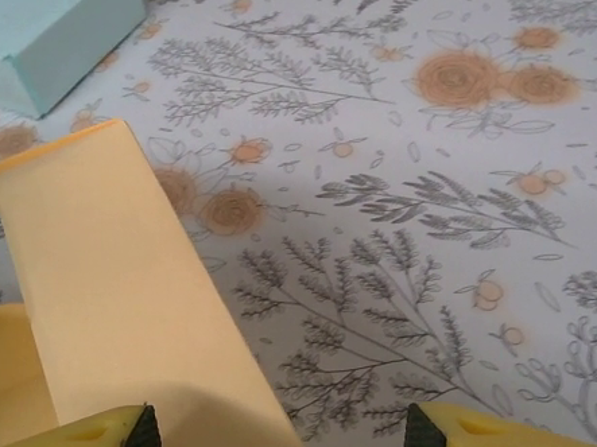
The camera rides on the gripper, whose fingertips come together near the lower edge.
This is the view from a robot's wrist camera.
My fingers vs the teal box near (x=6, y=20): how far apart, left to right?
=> left by 15.5 cm
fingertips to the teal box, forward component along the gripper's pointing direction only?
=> ~25.3 cm
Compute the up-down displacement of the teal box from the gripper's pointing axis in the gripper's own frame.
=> up by 5.3 cm
